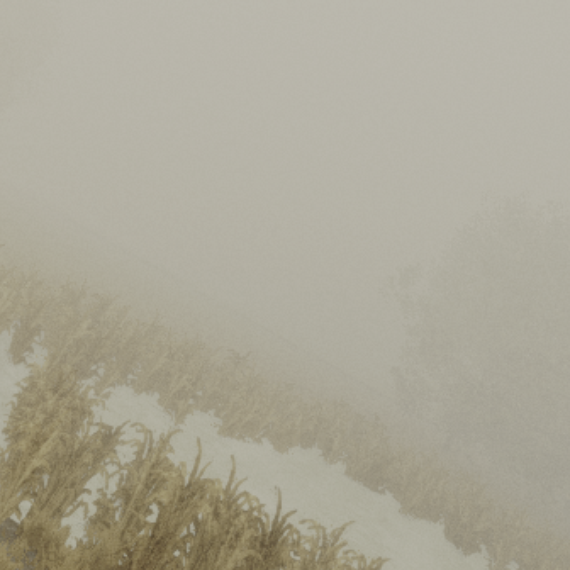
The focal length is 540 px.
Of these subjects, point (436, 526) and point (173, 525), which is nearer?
point (173, 525)

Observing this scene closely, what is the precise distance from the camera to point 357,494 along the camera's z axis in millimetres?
21396

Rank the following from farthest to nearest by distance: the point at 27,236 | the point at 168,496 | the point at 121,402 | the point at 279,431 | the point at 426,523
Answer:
the point at 27,236
the point at 426,523
the point at 279,431
the point at 121,402
the point at 168,496

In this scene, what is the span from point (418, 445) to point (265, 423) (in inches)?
751

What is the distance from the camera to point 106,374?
561 inches

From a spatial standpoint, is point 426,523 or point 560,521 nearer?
point 426,523

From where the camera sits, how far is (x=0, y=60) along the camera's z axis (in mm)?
33444

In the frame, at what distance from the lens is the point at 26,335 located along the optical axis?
504 inches

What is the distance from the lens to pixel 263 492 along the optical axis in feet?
53.9

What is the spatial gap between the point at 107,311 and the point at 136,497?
10336mm

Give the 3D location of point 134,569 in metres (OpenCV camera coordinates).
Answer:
(-1.77, 3.18, 6.78)

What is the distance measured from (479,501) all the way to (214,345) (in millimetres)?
13854

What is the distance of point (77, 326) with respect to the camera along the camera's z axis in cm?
1396

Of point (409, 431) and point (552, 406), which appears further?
point (409, 431)

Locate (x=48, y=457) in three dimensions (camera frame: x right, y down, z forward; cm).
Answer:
(-368, 258, 863)

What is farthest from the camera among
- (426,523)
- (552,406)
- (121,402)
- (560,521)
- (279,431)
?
(560,521)

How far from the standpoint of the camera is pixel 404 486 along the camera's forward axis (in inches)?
854

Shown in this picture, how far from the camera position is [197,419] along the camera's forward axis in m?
18.3

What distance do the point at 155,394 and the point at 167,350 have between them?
5.66ft
